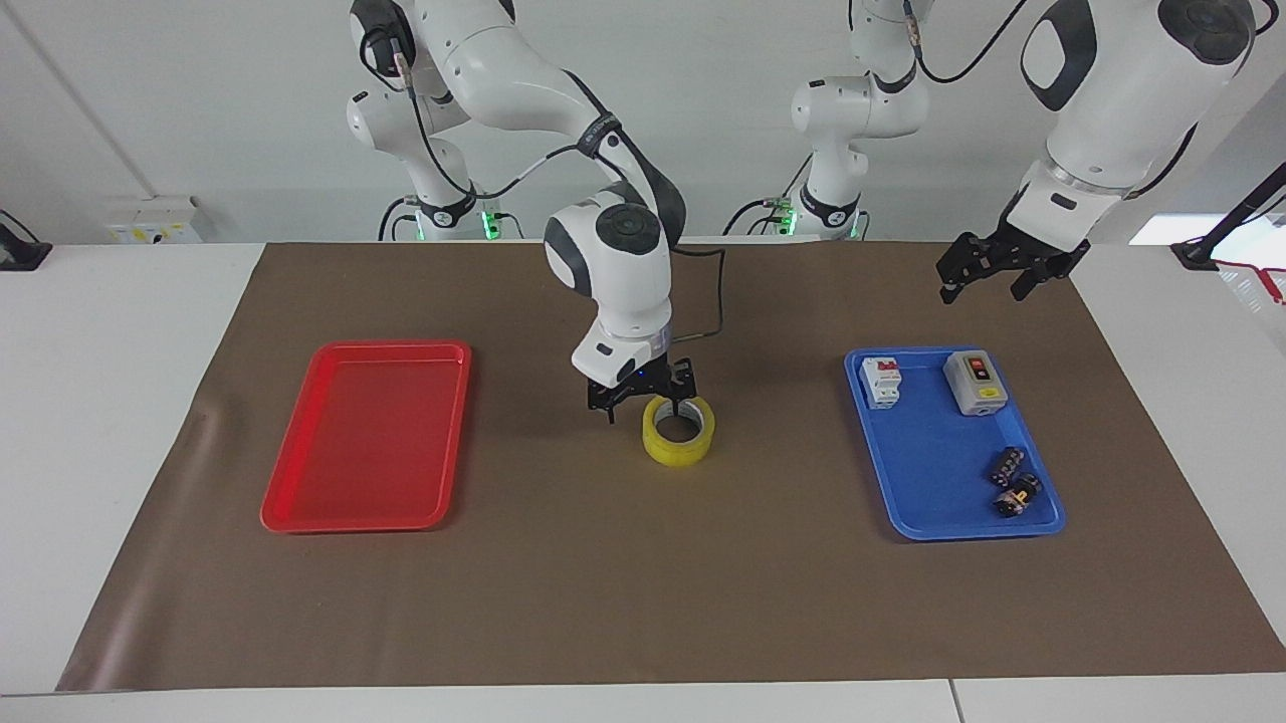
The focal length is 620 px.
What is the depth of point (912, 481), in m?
0.944
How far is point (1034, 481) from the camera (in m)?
0.917
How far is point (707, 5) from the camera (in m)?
1.479
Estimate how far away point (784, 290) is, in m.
1.177
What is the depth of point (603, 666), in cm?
79.0
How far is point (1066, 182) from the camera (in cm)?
56.2
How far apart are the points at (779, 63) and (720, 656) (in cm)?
143.8
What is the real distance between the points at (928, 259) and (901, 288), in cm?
11.3
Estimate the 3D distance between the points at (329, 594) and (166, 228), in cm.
159.8
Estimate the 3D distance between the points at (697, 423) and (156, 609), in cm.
78.6
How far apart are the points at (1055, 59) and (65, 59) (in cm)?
207.6
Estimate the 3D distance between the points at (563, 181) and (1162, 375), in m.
1.523
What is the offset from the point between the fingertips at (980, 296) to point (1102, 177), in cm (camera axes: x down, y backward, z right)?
-8.3, 21.0, -0.7
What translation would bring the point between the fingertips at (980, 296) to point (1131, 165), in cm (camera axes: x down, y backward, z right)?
-9.0, 22.1, 1.0
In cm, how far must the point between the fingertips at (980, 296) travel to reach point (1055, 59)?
28.3
